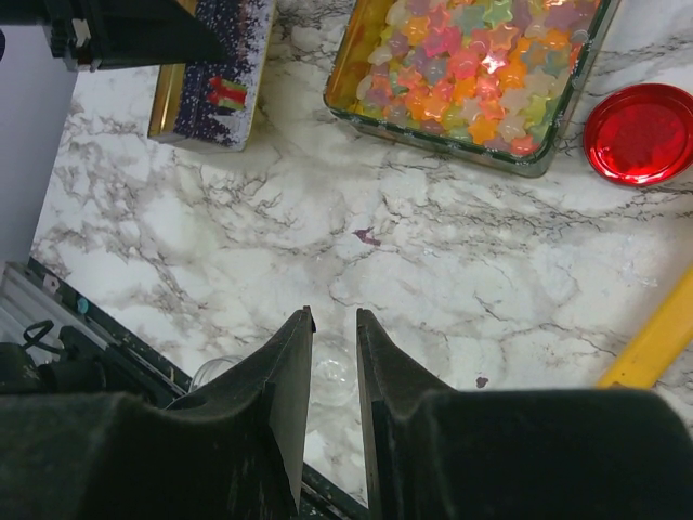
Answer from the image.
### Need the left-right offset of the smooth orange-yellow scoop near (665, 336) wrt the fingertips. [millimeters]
It comes to 182mm right.

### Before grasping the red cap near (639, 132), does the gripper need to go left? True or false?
false

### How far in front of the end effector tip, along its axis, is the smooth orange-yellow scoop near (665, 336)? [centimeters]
Roughly 3.8cm ahead of the tips.

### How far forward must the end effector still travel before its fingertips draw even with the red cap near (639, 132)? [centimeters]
Close to 15.6cm.

